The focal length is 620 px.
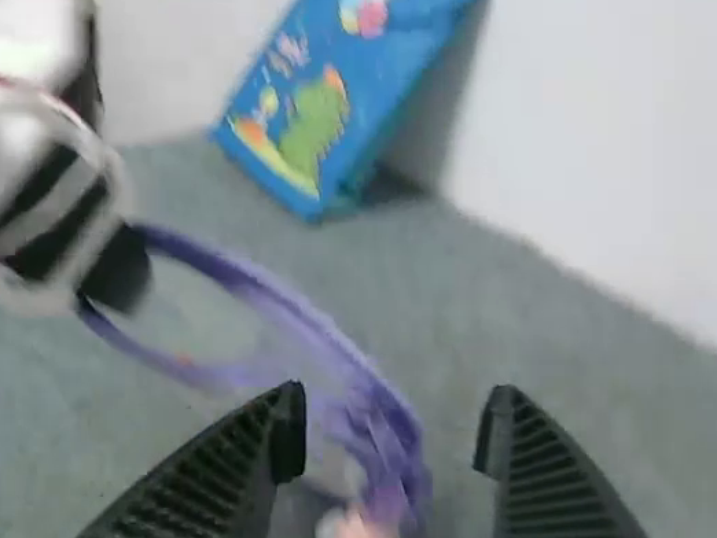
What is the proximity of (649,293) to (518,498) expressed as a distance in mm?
463

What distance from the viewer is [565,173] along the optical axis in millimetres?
522

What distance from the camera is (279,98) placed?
60.1 centimetres

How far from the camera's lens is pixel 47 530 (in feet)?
1.03

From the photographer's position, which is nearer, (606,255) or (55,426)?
(55,426)

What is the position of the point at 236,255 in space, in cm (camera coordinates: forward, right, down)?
(50.3, -9.9, -1.1)

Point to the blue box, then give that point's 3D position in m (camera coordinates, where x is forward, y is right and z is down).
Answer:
(345,78), at (0.564, -0.012, -0.172)

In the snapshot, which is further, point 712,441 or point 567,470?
point 712,441

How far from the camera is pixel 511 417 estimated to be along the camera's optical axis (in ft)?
0.37

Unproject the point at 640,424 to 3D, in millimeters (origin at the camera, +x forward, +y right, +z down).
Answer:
(401, 183, 101)

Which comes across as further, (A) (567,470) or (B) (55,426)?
(B) (55,426)

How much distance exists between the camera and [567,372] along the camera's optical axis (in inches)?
17.01

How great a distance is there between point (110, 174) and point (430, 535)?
26.1 cm

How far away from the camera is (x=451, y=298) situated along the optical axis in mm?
485

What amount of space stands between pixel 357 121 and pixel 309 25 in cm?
12.2

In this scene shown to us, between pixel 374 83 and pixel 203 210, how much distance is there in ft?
0.62

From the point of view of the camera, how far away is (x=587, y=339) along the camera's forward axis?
18.15 inches

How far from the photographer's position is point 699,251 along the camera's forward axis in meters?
0.47
